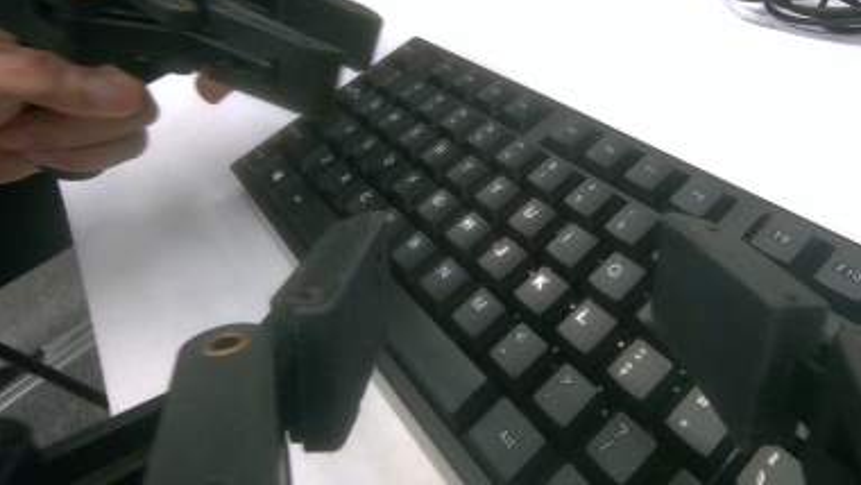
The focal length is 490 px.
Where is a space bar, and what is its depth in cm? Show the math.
Pixel: (447, 377)
Endpoints: (412, 379), (453, 343)
Apparent size = √((453 − 412)² + (379 − 343)²) = 55 px
True size ≈ 1.6 cm
Distance = focal length × true size / apparent size = 490 × 1.6 / 55 = 14.3 cm
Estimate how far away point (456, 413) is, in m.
0.140
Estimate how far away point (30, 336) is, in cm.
111.3
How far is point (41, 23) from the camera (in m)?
0.133
